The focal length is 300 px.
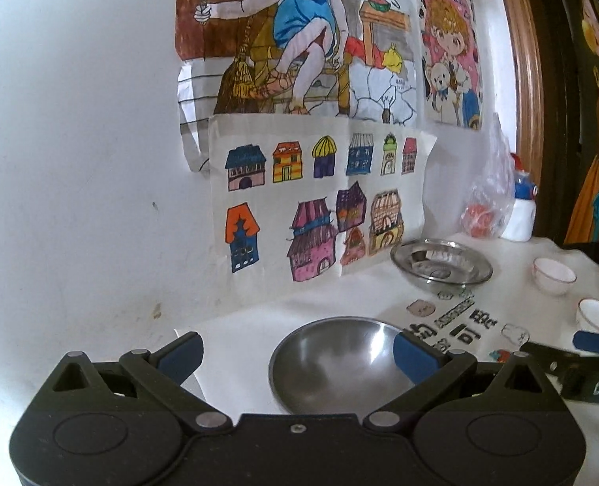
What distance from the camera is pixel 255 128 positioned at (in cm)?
30.7

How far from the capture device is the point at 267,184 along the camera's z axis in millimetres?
334

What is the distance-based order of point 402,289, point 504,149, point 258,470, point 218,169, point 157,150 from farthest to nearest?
1. point 504,149
2. point 402,289
3. point 218,169
4. point 157,150
5. point 258,470

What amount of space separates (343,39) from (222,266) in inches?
13.25

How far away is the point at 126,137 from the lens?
0.777ft

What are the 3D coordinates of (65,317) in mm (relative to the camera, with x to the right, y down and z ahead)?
(-261, 78, 243)

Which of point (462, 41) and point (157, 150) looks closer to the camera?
point (157, 150)

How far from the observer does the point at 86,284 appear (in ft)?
0.825

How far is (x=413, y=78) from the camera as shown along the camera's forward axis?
0.405m

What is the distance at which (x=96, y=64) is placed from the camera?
193 mm

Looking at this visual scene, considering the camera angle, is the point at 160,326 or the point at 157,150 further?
the point at 160,326

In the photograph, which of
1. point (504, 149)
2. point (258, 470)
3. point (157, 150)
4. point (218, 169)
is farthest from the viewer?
point (504, 149)

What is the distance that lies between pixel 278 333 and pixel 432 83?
0.488 metres

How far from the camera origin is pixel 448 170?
52.5cm

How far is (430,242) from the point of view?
476 millimetres

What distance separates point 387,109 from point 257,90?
20.9cm

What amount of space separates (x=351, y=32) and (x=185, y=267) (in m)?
0.376

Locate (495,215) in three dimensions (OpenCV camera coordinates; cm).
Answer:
(40.9, -6.4, 51.7)

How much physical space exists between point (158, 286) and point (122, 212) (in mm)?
91

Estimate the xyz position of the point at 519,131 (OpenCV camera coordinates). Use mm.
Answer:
(544, -289, 542)

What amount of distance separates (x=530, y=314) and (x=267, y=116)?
42.6 cm

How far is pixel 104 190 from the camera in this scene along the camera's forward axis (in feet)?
0.788

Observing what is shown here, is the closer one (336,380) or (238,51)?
(336,380)
